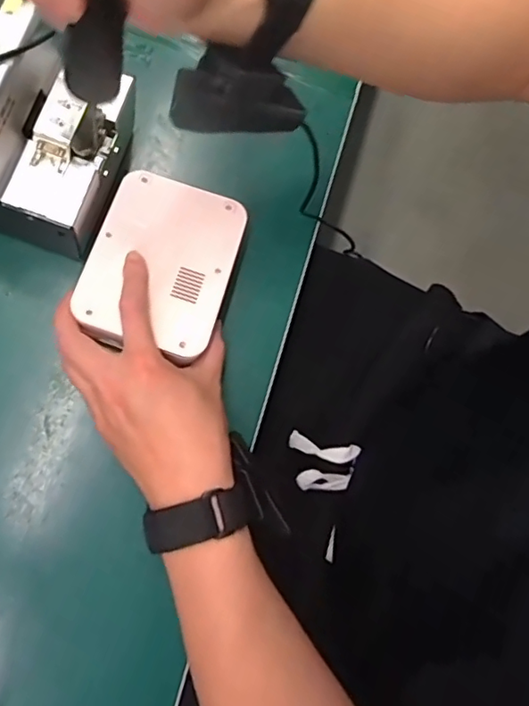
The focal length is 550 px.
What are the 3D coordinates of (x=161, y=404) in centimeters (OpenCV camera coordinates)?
(-6.9, 2.9, 33.9)

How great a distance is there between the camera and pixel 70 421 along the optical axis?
402 millimetres

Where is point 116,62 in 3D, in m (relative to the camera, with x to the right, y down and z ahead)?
(-0.082, -0.159, 0.267)

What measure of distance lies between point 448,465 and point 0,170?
1.371ft

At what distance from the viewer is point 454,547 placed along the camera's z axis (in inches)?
18.92

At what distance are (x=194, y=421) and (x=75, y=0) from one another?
24.1cm

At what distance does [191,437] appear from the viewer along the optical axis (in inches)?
13.48

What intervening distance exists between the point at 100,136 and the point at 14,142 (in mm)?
59

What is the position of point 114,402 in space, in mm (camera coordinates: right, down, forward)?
(-98, 28, 336)

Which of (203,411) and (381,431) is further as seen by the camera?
(381,431)

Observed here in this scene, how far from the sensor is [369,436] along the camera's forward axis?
0.517 meters

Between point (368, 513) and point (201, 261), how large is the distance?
0.254 metres

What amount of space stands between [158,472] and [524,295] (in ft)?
3.966

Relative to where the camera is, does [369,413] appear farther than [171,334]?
Yes

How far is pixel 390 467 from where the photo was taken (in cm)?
50.9

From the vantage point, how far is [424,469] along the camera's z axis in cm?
50.7

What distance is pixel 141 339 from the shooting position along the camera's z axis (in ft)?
1.127

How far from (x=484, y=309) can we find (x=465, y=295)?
5.0 cm

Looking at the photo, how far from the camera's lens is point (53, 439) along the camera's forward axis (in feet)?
1.307

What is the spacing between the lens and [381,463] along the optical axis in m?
0.511
